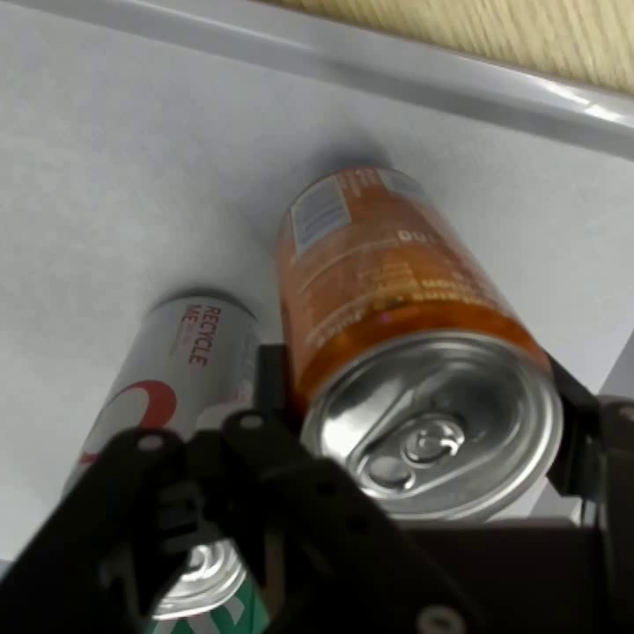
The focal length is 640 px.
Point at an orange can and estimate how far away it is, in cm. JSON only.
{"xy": [421, 377], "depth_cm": 13.2}
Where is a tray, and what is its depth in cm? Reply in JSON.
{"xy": [3, 168], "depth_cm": 23.4}
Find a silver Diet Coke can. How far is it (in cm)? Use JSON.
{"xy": [187, 372], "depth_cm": 20.5}
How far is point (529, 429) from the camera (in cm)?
13.6
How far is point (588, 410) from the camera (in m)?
0.13
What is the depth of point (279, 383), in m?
0.15
